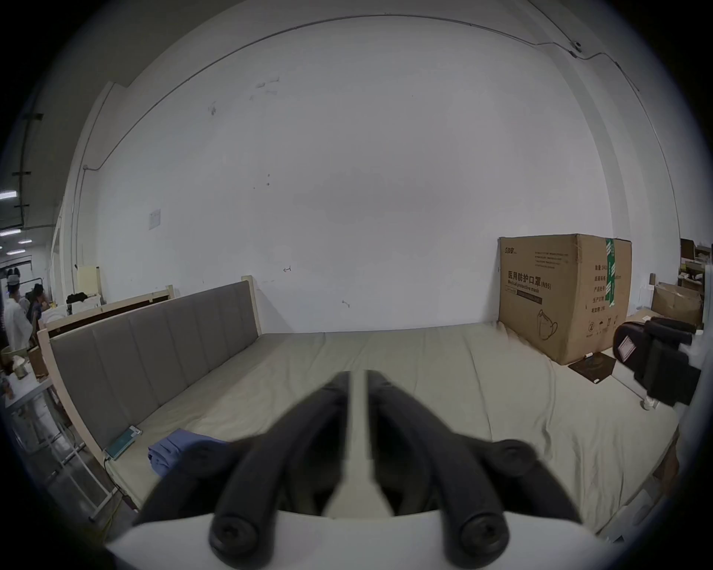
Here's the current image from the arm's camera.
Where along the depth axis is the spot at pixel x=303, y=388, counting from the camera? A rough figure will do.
In camera coordinates, the spot at pixel x=303, y=388 has a depth of 0.67 m.
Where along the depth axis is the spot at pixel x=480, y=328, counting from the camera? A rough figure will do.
In camera coordinates, the spot at pixel x=480, y=328 has a depth of 1.03 m.
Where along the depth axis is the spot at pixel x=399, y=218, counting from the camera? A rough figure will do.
In camera coordinates, the spot at pixel x=399, y=218 has a depth of 1.10 m.
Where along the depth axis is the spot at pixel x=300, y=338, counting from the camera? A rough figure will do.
In camera coordinates, the spot at pixel x=300, y=338 has a depth of 1.16 m.
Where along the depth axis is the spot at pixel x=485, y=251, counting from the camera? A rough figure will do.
In camera coordinates, the spot at pixel x=485, y=251 has a depth of 1.07 m.
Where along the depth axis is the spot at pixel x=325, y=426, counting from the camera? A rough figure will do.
In camera coordinates, the spot at pixel x=325, y=426 has a depth of 0.07 m.
